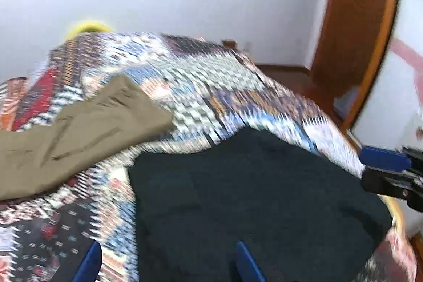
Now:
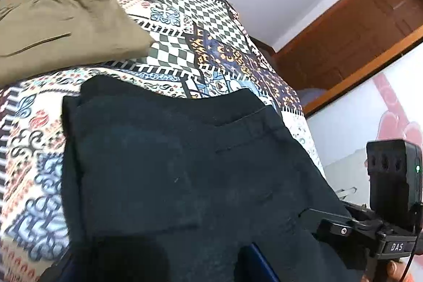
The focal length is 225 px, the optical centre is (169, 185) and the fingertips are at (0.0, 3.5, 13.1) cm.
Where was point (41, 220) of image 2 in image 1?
[124, 235]
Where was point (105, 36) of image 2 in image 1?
[143, 122]
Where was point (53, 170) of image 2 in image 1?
[129, 209]
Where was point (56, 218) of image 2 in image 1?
[133, 233]
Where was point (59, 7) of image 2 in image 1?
[105, 109]
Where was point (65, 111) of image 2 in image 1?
[129, 177]
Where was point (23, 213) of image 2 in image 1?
[113, 234]
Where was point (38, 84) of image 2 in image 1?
[108, 163]
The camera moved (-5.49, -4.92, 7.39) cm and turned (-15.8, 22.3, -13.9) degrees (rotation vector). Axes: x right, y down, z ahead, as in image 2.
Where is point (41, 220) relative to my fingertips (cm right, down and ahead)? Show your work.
Match in image 1: (124, 235)
Lens distortion: significant, but it mostly cancels in the depth
With the camera's turn undone = (124, 235) rotated by (15.8, -22.3, 13.9) degrees = (16, 149)
Parallax in y = 149 - 220 = -71 px
Pixels from centre = 149 - 185 = -36 px
Depth = (focal length · move down - pixels from centre · move ahead) / parallax = (225 · (-4.92) - (-36) · 7.39) / (-71) = (-1107 - (-266.04)) / (-71) = -840.96 / (-71) = 11.8 cm
Right of the camera ≈ -7.7 cm
Down from the camera ≈ 2.1 cm
From the fingertips = (right, down, depth) - fingertips = (-7.7, 2.1, 11.8) - (0.0, 3.5, 13.1) = (-7.7, -1.4, -1.3) cm
Would the fingertips close on that exact spot? no
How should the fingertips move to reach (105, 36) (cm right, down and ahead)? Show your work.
Match in image 1: (143, 122)
Lens distortion: too large to triangulate
Depth ≈ 17.1 cm
Right of the camera ≈ -6.0 cm
Down from the camera ≈ -14.0 cm
From the fingertips = (right, down, depth) - fingertips = (-6.0, -14.0, 17.1) - (0.0, 3.5, 13.1) = (-6.0, -17.5, 4.0) cm
Would the fingertips close on that exact spot? no
